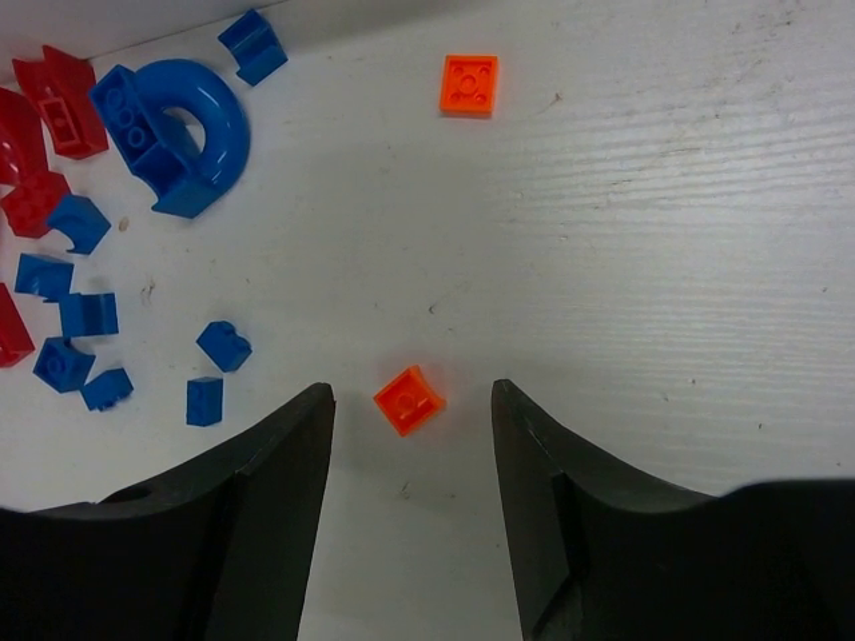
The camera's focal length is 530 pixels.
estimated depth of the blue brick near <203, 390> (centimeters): 18.2
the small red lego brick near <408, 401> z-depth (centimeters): 16.4
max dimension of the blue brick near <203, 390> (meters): 0.017
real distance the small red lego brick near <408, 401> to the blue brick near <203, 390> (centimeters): 7.4
